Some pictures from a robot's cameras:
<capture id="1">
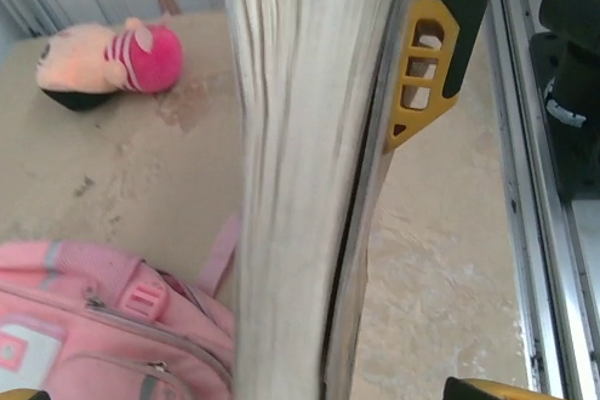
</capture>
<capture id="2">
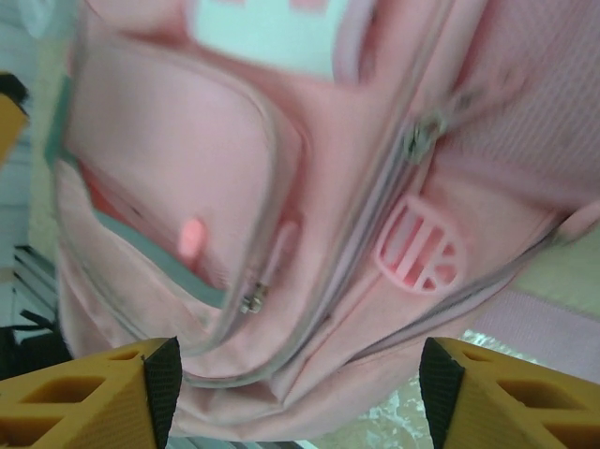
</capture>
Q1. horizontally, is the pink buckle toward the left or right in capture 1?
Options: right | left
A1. left

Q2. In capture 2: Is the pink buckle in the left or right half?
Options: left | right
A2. right

